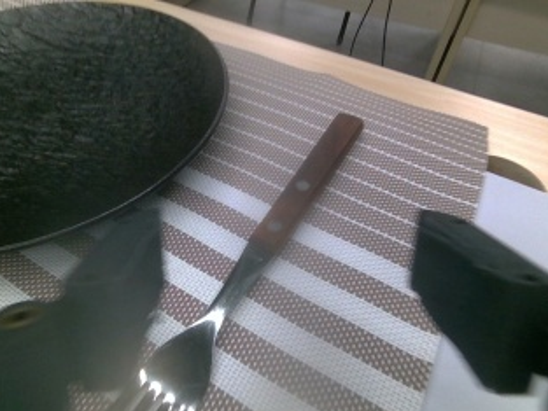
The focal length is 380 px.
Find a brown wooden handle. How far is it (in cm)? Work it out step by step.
Pixel: (303, 188)
Endpoints: (296, 174), (320, 191)
Apparent span = √((320 - 296)² + (191 - 174)²) = 29 px
Actual span ≈ 1.4 cm
Distance = focal length × actual span / apparent span = 380 × 1.4 / 29 = 18.3 cm
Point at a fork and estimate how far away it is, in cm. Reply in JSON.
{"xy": [165, 397], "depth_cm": 12.6}
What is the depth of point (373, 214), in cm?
17.4
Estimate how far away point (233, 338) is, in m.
0.138
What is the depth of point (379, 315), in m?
0.144
